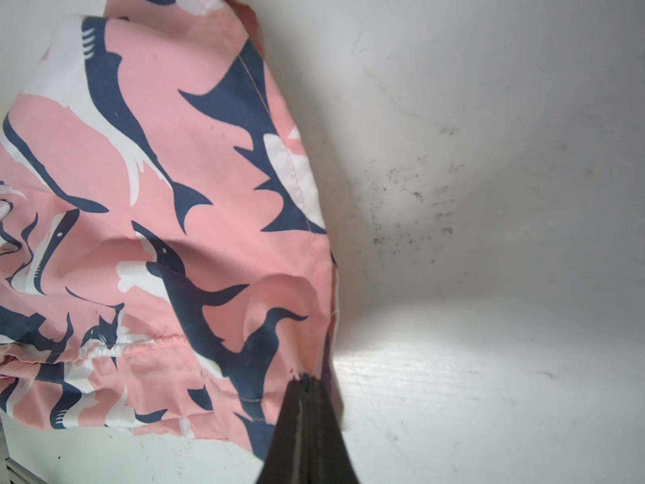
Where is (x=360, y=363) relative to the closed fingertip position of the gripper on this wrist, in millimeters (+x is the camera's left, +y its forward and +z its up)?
(-28, 51, -10)

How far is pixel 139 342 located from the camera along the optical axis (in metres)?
0.197

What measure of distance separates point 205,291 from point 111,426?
17.3 centimetres

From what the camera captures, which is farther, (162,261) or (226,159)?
(162,261)

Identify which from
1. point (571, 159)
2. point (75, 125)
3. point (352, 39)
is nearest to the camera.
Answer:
point (571, 159)

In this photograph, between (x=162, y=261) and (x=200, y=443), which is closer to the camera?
(x=162, y=261)

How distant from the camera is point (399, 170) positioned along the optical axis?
0.125 metres

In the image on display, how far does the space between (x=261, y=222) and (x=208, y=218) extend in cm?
3.5

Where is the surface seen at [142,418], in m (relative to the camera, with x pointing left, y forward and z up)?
(0.141, 0.200, -0.129)

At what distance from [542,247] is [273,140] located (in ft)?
0.367

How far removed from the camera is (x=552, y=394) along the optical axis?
0.378 ft

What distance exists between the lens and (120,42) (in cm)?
11.5

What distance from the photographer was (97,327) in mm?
230

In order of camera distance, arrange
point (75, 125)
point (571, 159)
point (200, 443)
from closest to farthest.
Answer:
point (571, 159)
point (75, 125)
point (200, 443)

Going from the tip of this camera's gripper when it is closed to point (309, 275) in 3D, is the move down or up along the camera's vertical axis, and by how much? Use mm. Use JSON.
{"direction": "up", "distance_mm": 36}

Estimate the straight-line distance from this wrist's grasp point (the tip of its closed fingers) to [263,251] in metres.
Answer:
0.063

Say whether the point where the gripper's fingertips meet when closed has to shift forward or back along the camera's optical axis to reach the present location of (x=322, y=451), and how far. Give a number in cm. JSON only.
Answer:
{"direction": "back", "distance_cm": 3.0}

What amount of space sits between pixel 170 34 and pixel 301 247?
10.5cm

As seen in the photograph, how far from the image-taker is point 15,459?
0.471m

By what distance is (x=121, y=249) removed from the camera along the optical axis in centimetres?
17.5

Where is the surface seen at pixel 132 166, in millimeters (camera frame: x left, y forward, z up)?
(112, 149, 41)

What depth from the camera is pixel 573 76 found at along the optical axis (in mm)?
101

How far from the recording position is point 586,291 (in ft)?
0.351

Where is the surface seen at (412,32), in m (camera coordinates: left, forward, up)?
(-0.037, 0.116, 0.081)

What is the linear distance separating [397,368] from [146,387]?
190mm

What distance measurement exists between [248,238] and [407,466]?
0.443 ft

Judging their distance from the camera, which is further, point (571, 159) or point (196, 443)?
point (196, 443)
